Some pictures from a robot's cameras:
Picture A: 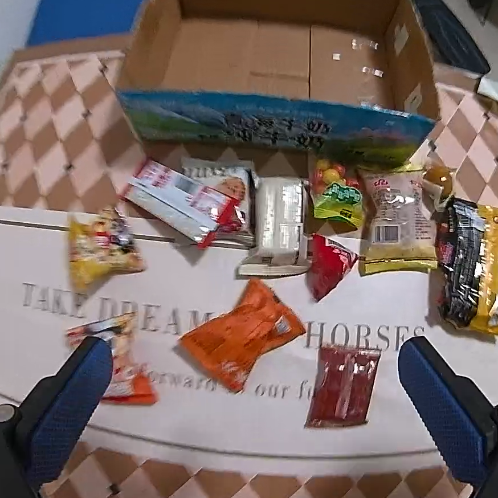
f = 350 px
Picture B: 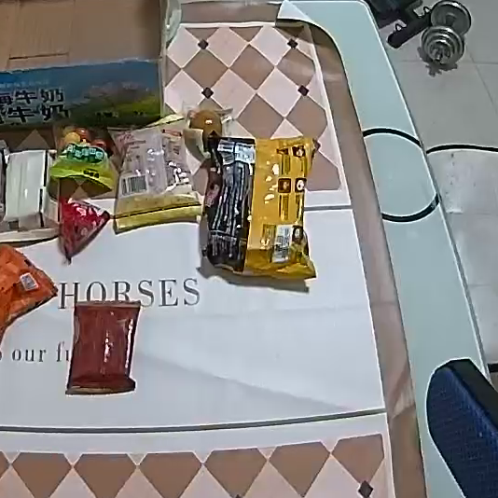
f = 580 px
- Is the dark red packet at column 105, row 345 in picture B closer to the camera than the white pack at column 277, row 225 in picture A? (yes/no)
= No
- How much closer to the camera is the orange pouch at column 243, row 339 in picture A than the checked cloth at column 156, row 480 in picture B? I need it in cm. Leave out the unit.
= 16.7
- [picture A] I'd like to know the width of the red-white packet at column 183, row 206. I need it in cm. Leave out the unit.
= 5.8
